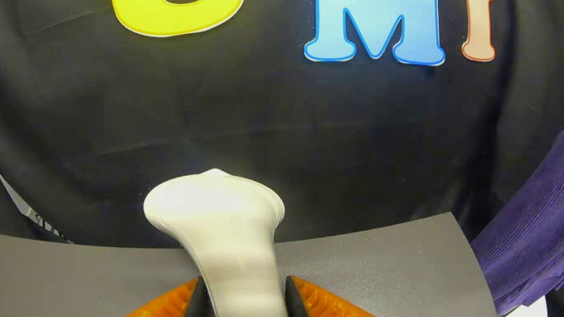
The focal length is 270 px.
Less than 20 cm between the lens and the point at (237, 316)?
Answer:
yes
Say whether the point at (303, 20) sits closer to the lens than the point at (208, 151) does.
Answer:
yes
Which of these two is further from the camera: the point at (370, 155), the point at (444, 302)? Answer in a sentence.
Answer:
Given the point at (370, 155) and the point at (444, 302), the farther one from the lens is the point at (370, 155).
How far off is the point at (437, 119) from whoever took this picture? Answer in a sentence.
Answer:
The distance between the lens and the point at (437, 119) is 73.5 cm.
What's the depth to the point at (27, 203)? Answer in a sentence.
Answer:
The photo places the point at (27, 203) at a depth of 52.5 cm.
How far apart are the point at (27, 203) and the point at (370, 155) in real space, point to point? Answer in a sentence.
Answer:
The segment joining the point at (27, 203) and the point at (370, 155) has a length of 103.7 cm.
how far apart the point at (437, 119) and the point at (444, 302)
Reply in plain English.
Answer:
Straight-line distance, the point at (437, 119) to the point at (444, 302): 70.9 cm.
